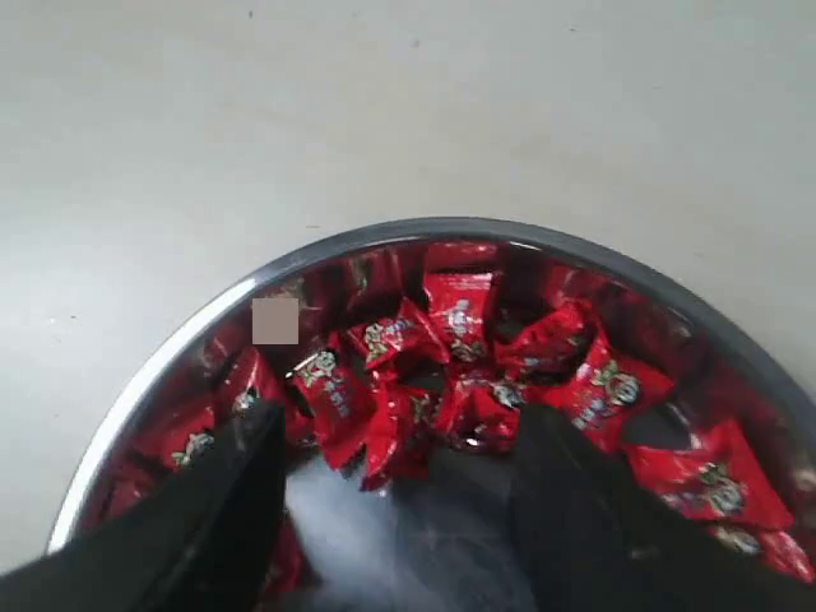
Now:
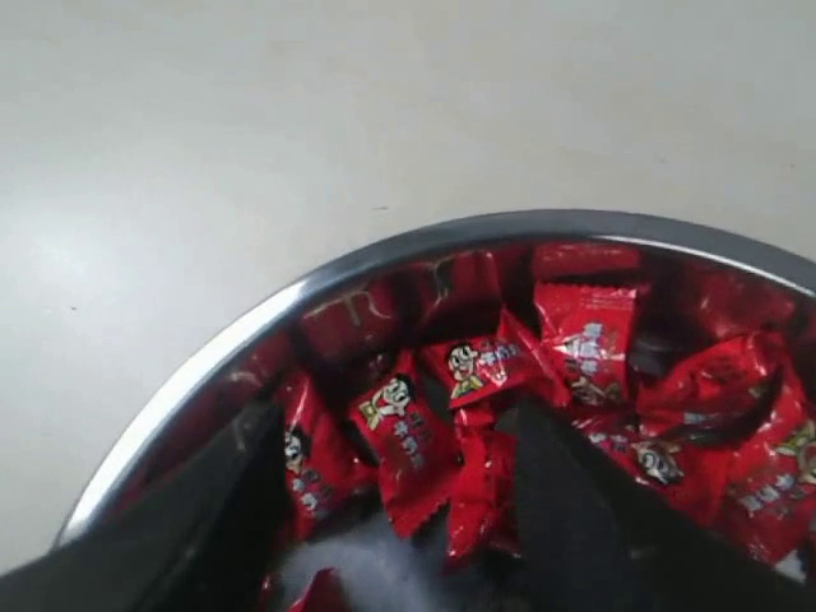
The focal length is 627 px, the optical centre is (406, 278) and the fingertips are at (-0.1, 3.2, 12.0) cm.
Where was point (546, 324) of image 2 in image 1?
[431, 303]
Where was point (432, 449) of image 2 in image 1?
[354, 401]
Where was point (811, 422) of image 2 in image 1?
[613, 361]
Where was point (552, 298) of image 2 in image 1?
[436, 284]
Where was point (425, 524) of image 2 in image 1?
[351, 459]
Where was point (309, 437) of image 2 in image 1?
[260, 396]
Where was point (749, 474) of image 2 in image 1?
[574, 401]
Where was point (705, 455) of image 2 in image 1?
[544, 391]
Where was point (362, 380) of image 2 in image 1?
[301, 355]
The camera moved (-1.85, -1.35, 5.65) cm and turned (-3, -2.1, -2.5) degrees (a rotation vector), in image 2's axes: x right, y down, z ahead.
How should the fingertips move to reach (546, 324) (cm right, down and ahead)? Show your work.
In image 1: (431, 303)
Lens distortion: small
Without the rotation = (431, 303) rotated by (3, 2.1, 2.5) degrees = (454, 272)
Parallax in x = 454 − 546 = -92 px
Pixels from centre = 454 − 406 = 48 px
Depth = (focal length × move right − pixels from centre × move ahead) / parallax = (627 × (-1.85) − 48 × 5.65) / (-92) = (-1159.95 − 271.2) / (-92) = -1431.15 / (-92) = 15.6 cm
Right of the camera = (x − centre x) × depth / focal length = (546 − 406) × 15.6 / 627 = 3.5 cm
Down from the camera = (y − centre y) × depth / focal length = (324 − 278) × 15.6 / 627 = 1.1 cm
Offset = (right, down, depth) − fingertips = (3.5, 1.1, 15.6) − (-0.1, 3.2, 12.0) = (3.6, -2.1, 3.6) cm
Between the fingers? no
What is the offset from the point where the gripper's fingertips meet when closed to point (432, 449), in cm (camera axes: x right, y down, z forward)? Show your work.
In image 1: (354, 401)
Lens distortion: small
Without the rotation = (354, 401) rotated by (3, 2.1, 2.5) degrees = (373, 365)
Parallax in y = 365 − 449 = -84 px
Pixels from centre = 365 − 278 = 87 px
Depth = (focal length × move down − pixels from centre × move ahead) / parallax = (627 × (-1.35) − 87 × 5.65) / (-84) = (-846.45 − 491.55) / (-84) = -1338 / (-84) = 15.9 cm
Right of the camera = (x − centre x) × depth / focal length = (432 − 406) × 15.9 / 627 = 0.7 cm
Down from the camera = (y − centre y) × depth / focal length = (449 − 278) × 15.9 / 627 = 4.3 cm
Offset = (right, down, depth) − fingertips = (0.7, 4.3, 15.9) − (-0.1, 3.2, 12.0) = (0.8, 1.1, 3.9) cm
Between the fingers? no
